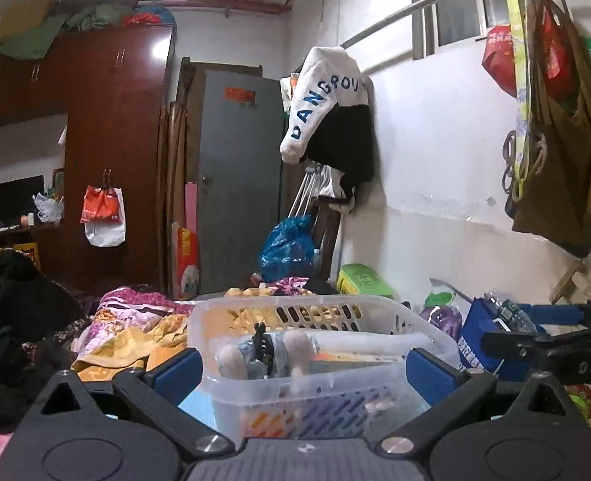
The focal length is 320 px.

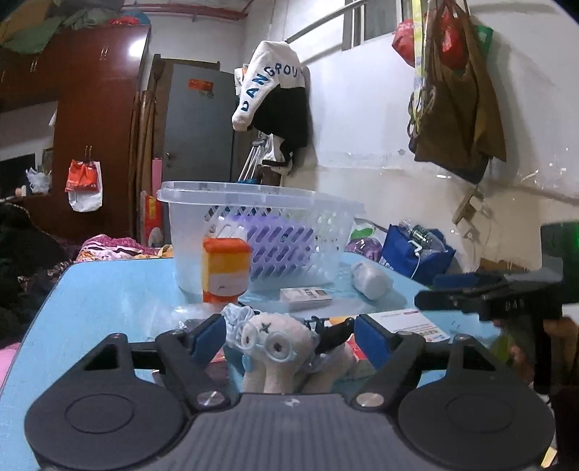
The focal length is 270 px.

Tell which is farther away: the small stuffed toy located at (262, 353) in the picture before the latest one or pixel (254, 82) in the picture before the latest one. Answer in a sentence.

It's pixel (254, 82) in the picture before the latest one.

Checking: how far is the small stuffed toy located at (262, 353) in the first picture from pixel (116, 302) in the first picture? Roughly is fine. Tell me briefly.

Just about 1.1 meters.

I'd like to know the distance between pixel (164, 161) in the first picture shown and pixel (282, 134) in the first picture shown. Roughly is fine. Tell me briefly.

roughly 1.1 meters

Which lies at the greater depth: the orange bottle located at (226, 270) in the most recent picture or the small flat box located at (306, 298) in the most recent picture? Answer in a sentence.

It would be the small flat box.

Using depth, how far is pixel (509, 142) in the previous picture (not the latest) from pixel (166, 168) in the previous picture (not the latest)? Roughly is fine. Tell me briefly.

About 2.4 meters, straight-line.

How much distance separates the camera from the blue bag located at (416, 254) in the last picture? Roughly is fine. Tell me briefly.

0.8 meters.

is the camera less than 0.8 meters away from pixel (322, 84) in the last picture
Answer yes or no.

no

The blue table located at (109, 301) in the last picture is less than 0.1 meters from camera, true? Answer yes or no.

no

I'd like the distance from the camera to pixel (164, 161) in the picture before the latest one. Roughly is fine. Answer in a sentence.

It's roughly 2.3 meters from the lens.

